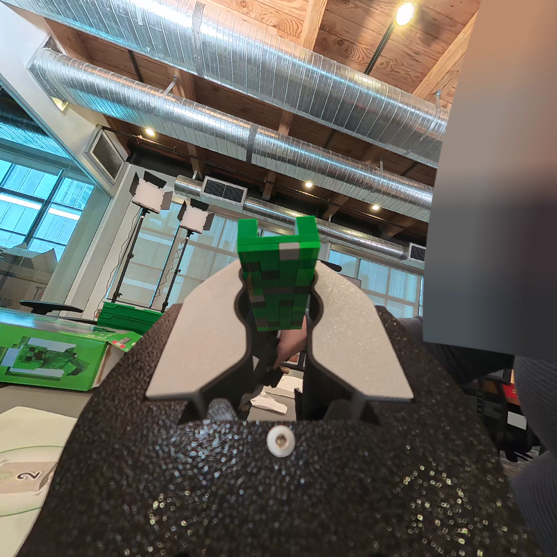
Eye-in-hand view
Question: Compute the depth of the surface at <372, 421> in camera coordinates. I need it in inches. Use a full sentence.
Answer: Along the camera's viewing axis, the surface at <372, 421> is 2.4in out.

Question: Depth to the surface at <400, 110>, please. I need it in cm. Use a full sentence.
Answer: The estimated depth of the surface at <400, 110> from the camera is 201.3cm.

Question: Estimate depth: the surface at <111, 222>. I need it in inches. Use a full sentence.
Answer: Relative to the camera, the surface at <111, 222> sits at a depth of 152.9in.

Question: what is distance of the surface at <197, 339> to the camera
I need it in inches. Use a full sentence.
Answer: The camera sees the surface at <197, 339> at a depth of 3.1in.

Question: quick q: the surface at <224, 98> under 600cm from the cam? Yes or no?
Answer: yes

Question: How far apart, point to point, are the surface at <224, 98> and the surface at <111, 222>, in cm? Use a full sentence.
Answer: The distance from the surface at <224, 98> to the surface at <111, 222> is 266.6cm.

